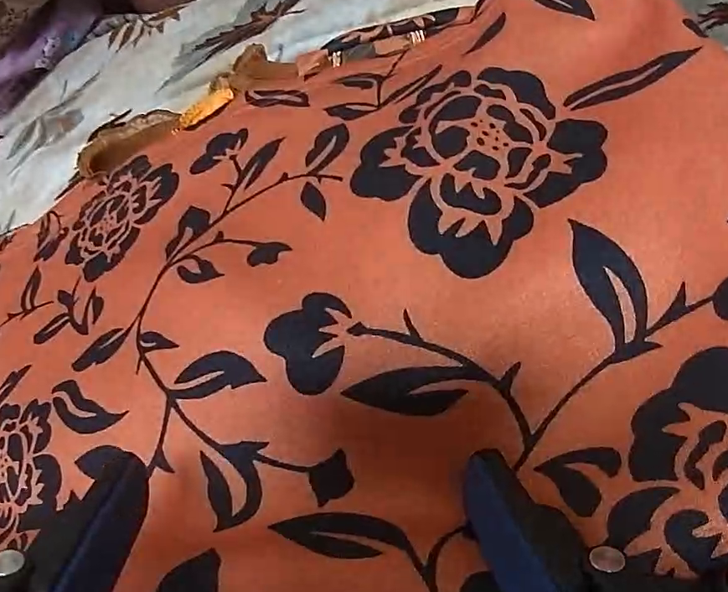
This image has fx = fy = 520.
Which one is more distant from the lens: the point at (657,513) or the point at (84,6)?
the point at (84,6)

distance from camera to the point at (190,435)?
around 12.6 centimetres

Which is nearest the camera out of the point at (612,119) and the point at (134,465)?
the point at (134,465)

The point at (602,187) vs the point at (660,416): is the first one nearer the camera?
no

Estimate the distance that separates the point at (657,513) and the point at (134,465).
around 11.1 centimetres

Calculate the distance from the point at (190,435) to the point at (84,6).
around 54.7 centimetres

